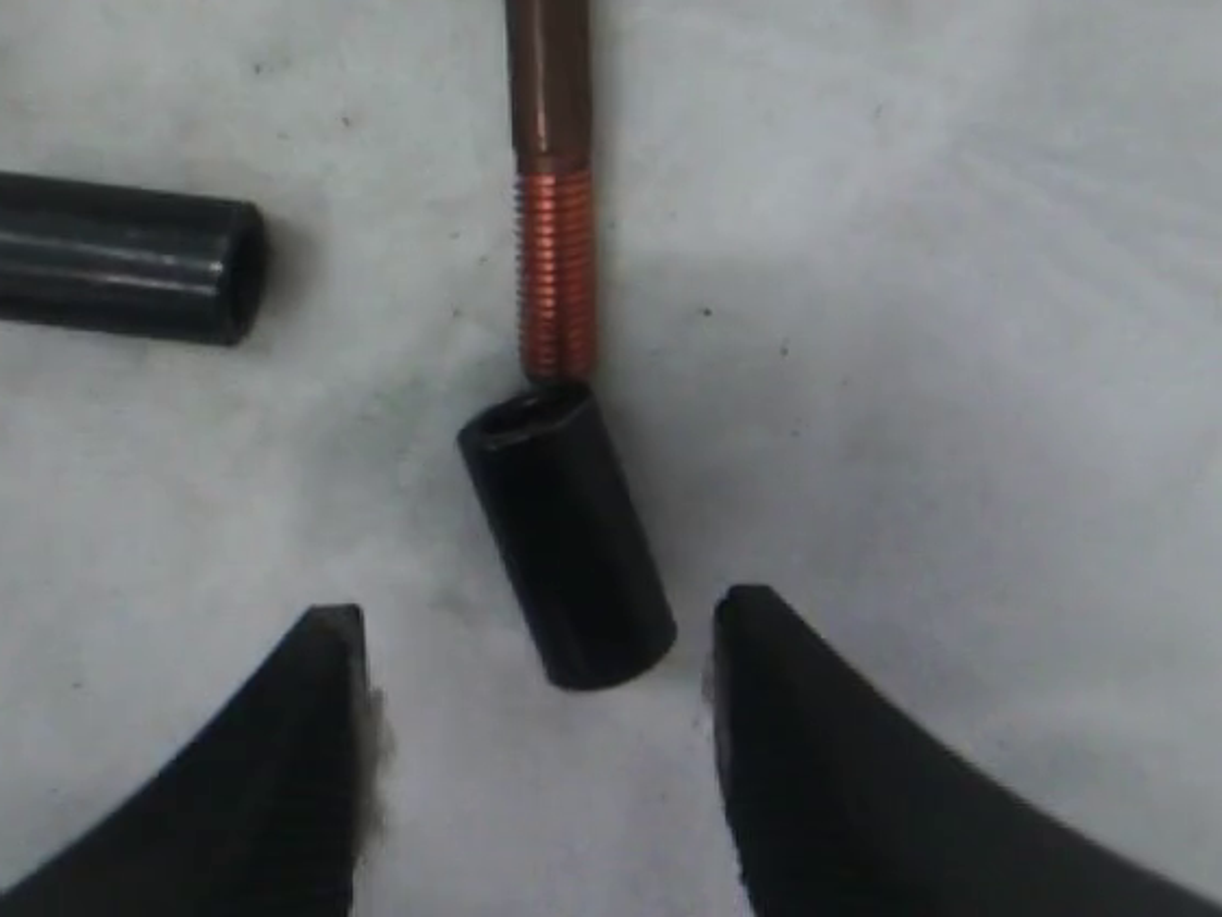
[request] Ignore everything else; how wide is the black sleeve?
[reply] 0.7 inches.
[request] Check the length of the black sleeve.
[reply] 1.5 inches.
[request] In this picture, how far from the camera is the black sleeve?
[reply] 5.1 inches.
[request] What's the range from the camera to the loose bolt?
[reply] 5.0 inches.
